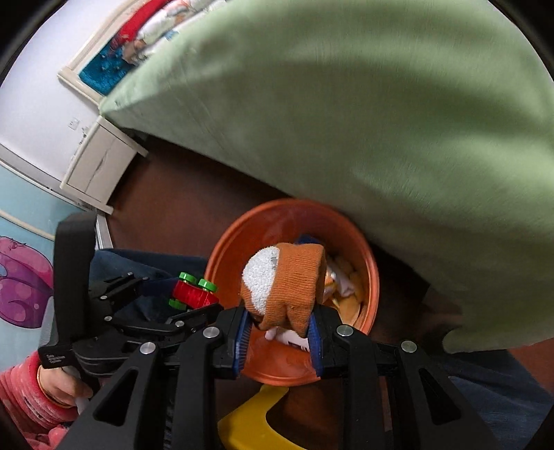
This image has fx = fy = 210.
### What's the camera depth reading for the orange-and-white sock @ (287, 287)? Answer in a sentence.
That's 9.6cm.

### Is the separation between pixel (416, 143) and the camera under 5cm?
no

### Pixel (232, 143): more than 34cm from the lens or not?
no

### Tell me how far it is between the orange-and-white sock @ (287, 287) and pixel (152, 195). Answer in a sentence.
They're about 119.4cm apart.

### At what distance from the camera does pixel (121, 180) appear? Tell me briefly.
Around 123.8cm.

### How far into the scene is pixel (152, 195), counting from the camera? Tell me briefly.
Approximately 101.4cm.

